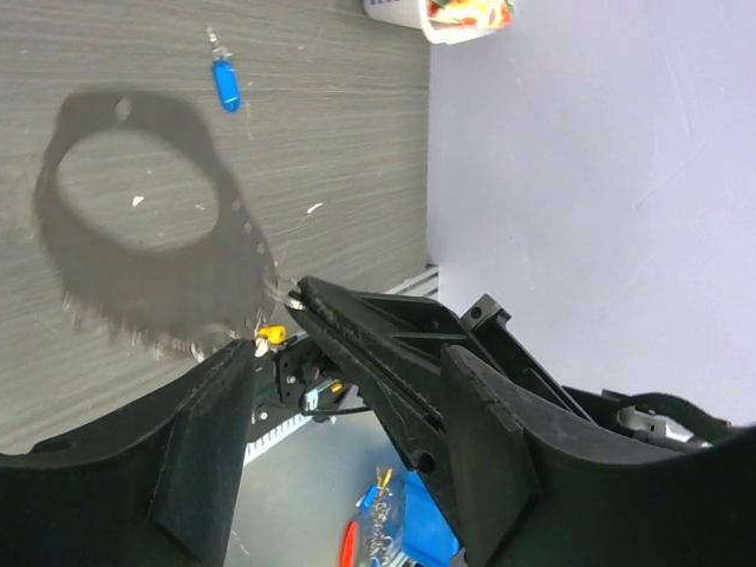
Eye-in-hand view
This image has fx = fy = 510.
the blue-headed key at x=226, y=85 horizontal offset from tool tip = Left by 5 inches.
distance from camera to the blue-headed key at x=226, y=85 = 19 inches.
